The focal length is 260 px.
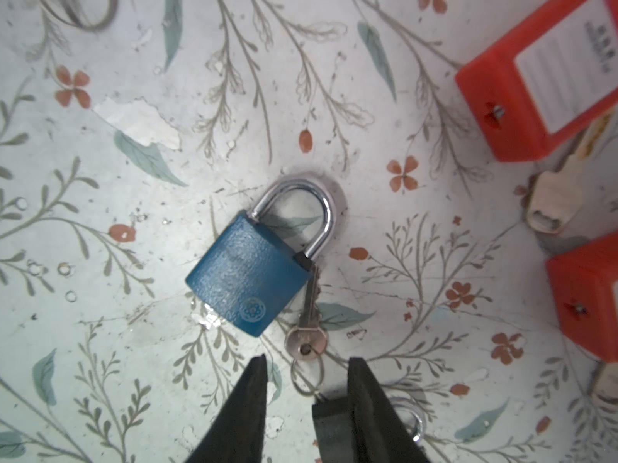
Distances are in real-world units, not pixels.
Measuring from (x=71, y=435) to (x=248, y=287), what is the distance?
12.2 centimetres

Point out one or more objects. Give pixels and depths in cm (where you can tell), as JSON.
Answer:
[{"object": "ring", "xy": [307, 379]}, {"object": "pale key", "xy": [558, 196], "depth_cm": 10.9}, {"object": "blue padlock", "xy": [244, 277], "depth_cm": 9.9}]

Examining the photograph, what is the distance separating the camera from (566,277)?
10.9 cm

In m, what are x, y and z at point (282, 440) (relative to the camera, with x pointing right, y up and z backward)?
(-0.013, -0.098, -0.133)

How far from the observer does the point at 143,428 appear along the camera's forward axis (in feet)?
0.42

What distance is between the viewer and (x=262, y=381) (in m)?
0.09

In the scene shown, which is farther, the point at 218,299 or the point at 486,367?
the point at 486,367

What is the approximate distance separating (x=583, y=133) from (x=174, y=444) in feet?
0.74

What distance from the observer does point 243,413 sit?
6.8 cm

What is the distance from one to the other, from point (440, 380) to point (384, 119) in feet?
0.39

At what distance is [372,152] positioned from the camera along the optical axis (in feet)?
0.34

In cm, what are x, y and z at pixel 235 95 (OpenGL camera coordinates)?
(-2.8, 4.9, -9.9)

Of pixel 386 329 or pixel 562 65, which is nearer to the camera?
pixel 562 65

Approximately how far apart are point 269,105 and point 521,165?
0.11 m

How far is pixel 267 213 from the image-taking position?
109mm

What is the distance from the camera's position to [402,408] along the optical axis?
127mm

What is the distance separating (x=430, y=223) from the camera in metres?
0.11

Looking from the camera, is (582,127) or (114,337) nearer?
(582,127)
